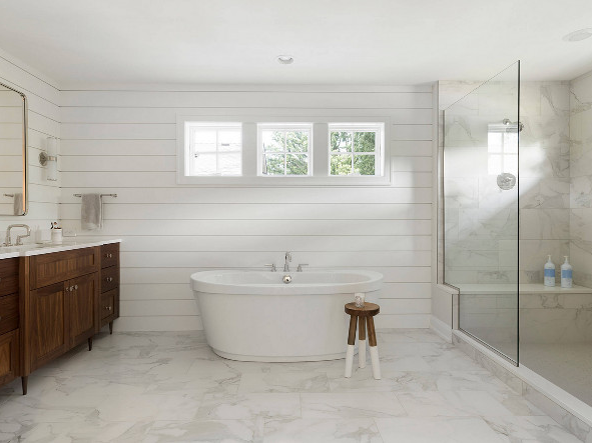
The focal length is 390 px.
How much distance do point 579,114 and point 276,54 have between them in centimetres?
274

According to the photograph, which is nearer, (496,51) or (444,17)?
(444,17)

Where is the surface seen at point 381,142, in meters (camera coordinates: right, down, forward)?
(0.83, -0.77, 3.85)

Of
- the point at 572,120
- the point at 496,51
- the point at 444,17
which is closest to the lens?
the point at 444,17

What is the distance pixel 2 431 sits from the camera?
198 centimetres

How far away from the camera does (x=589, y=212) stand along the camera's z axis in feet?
11.3

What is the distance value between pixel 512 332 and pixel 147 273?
3016 millimetres

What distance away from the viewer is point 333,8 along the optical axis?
2417 millimetres

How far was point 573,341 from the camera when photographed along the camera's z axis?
325 cm

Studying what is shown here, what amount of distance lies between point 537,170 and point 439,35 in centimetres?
172

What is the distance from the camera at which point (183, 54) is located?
120 inches

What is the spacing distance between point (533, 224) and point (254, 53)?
290 cm

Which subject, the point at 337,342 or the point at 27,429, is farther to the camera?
the point at 337,342

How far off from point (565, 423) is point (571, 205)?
2.29 m

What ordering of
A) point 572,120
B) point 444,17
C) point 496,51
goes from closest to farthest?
point 444,17, point 496,51, point 572,120

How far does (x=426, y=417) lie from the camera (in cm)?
215

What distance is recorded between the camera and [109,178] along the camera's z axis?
366 centimetres

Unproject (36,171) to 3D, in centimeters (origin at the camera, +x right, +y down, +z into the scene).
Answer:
(-220, -42, 331)

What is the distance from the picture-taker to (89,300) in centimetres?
306

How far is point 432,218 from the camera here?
3.79 metres

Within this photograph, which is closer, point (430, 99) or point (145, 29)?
point (145, 29)

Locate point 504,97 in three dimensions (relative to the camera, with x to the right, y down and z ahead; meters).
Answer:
(1.42, -0.85, 2.72)

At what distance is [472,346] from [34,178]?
3781 mm
